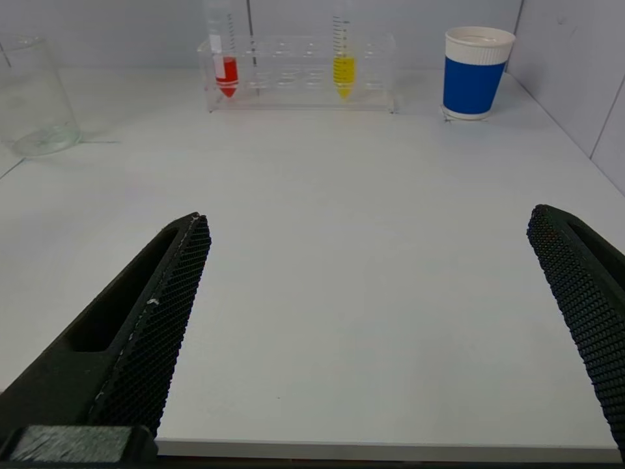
What distance is the surface at (588, 112) from the camera at (centimetres)? Number only.
43.5
What distance is the surface at (522, 200) from the camera at (centimetres)? Number only.
37.2
What distance is the surface at (185, 123) from the camera at (centimetres)? Number only.
52.3
What distance is the surface at (313, 323) from the camera at (centimetres)? Number only.
27.1
